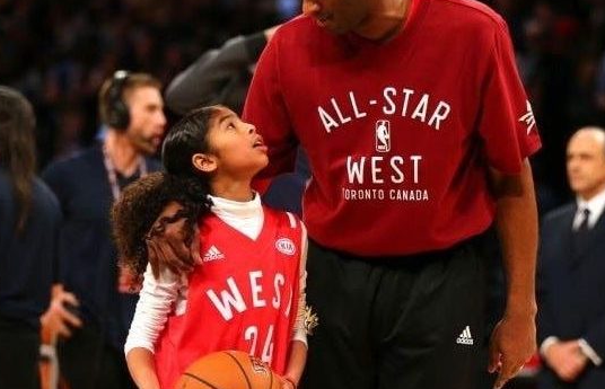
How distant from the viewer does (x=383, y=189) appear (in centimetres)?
734

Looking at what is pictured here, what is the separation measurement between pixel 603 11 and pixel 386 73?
71.2 feet

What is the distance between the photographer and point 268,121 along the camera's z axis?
309 inches

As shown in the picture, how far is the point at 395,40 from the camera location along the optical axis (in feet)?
24.3

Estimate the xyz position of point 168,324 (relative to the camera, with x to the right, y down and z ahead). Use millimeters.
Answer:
(-361, 350, 8054)

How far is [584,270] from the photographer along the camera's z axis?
1532 cm

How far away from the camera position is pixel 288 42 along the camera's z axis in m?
7.69

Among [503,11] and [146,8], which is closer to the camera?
[503,11]

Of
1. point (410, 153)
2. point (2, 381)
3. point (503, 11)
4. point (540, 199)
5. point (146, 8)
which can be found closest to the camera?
point (410, 153)

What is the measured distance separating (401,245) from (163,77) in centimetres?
2293

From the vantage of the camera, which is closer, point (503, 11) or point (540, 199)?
point (540, 199)

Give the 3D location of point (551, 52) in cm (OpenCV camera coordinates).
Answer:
(221, -126, 2653)

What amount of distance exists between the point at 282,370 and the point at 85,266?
6072mm

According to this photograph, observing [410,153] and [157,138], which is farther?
[157,138]

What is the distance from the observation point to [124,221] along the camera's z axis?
8099mm

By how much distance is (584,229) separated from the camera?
15.4 meters

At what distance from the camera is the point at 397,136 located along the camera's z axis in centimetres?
732

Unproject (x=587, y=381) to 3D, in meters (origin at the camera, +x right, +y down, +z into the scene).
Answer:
(1.44, 0.95, 15.10)

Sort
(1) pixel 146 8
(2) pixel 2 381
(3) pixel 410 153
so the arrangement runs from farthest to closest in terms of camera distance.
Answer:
(1) pixel 146 8 > (2) pixel 2 381 > (3) pixel 410 153

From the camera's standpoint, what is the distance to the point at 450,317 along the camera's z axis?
24.5 ft

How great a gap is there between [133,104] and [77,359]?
1259mm

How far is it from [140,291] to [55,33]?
27.0m

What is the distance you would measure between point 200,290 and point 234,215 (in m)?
0.29
